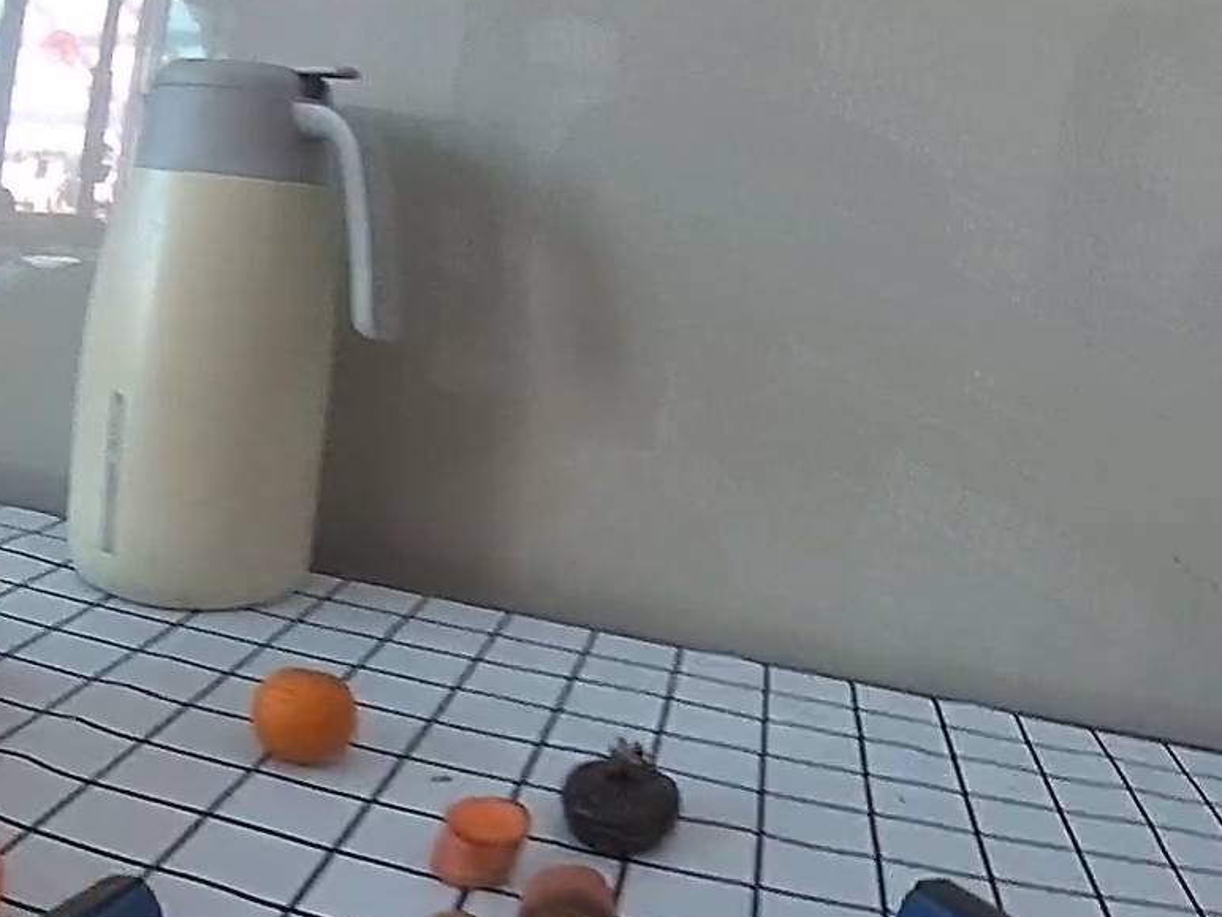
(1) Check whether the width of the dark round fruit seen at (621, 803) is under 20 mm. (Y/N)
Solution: N
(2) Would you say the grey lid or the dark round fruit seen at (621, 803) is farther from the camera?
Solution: the grey lid
